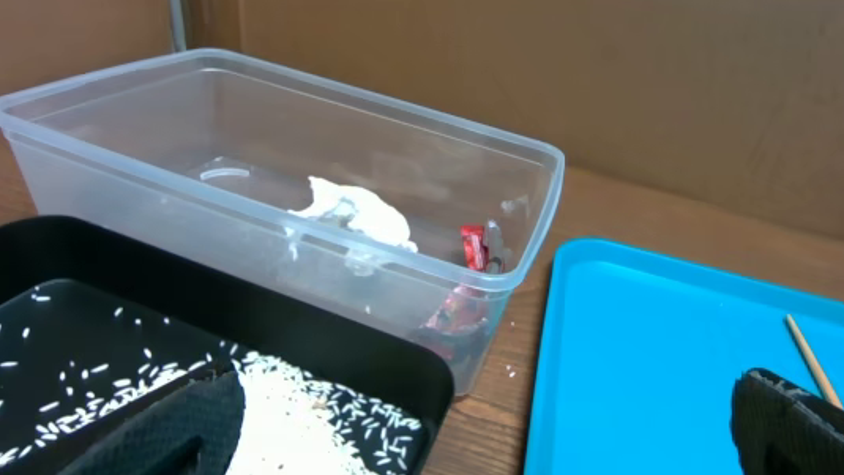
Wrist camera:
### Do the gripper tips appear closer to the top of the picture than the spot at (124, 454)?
Yes.

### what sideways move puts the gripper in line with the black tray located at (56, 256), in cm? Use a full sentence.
Measured left/right from the fingertips, the black tray located at (56, 256) sits 25.8 centimeters left.

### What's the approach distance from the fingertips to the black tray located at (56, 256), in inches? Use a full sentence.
The approach-axis offset between the TCP and the black tray located at (56, 256) is 7.3 inches.

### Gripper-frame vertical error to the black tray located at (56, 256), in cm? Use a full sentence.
The TCP, moving up or down in the gripper's frame to center on the black tray located at (56, 256), needs to go 8.6 centimeters down.

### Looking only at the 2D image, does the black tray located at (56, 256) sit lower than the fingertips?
No.

